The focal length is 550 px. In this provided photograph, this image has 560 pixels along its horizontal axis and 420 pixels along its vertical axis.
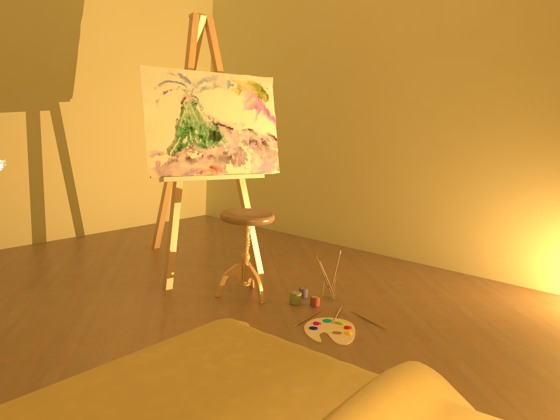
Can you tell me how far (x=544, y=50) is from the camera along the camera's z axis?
3.87 metres

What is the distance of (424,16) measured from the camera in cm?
437

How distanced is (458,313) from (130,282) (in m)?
2.16

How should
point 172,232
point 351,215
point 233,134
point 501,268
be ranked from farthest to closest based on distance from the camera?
point 351,215, point 501,268, point 233,134, point 172,232

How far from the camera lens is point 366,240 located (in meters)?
4.92

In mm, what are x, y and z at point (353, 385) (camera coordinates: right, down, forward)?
(220, 523, 1654)

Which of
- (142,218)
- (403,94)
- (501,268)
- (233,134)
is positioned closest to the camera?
(233,134)

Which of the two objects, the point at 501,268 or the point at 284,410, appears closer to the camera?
the point at 284,410

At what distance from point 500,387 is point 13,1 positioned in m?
4.14

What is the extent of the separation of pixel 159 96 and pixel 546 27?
2722 mm

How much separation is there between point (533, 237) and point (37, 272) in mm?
3566

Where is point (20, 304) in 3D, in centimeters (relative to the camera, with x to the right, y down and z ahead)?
(-152, 55, 325)

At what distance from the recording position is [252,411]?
1.49m

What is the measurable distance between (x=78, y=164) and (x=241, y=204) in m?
1.67

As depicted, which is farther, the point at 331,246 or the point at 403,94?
the point at 331,246

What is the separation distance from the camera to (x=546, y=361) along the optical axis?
9.49 feet

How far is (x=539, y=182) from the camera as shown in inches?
157

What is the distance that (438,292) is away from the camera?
3.91 meters

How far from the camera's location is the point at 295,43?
5133 mm

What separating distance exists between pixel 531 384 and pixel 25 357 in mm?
2398

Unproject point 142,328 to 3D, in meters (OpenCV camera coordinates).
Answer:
(-0.75, 0.64, 3.02)

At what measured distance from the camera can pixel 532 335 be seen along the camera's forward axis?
3.22m

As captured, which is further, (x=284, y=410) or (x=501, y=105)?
(x=501, y=105)
